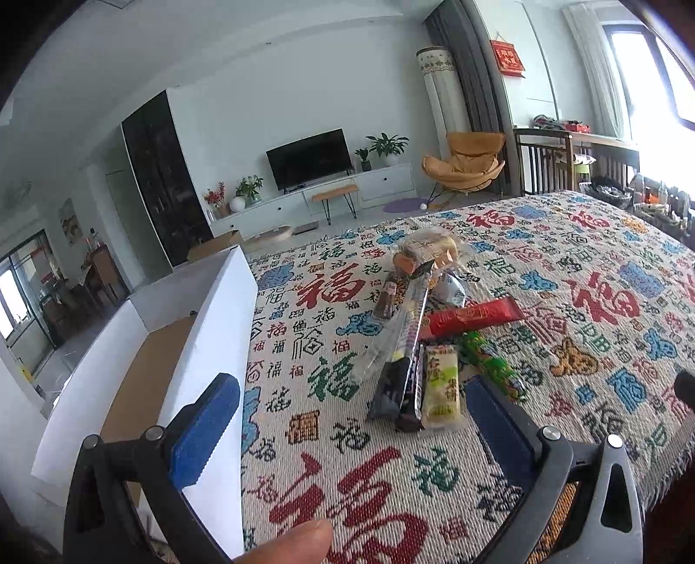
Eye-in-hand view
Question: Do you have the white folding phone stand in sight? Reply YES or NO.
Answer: NO.

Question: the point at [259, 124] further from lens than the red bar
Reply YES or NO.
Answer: YES.

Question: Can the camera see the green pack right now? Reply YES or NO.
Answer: YES.

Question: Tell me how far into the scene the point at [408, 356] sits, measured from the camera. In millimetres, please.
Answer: 242 mm.

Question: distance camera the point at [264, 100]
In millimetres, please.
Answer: 2215 mm.

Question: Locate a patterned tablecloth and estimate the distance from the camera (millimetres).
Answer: [565, 304], 266 mm

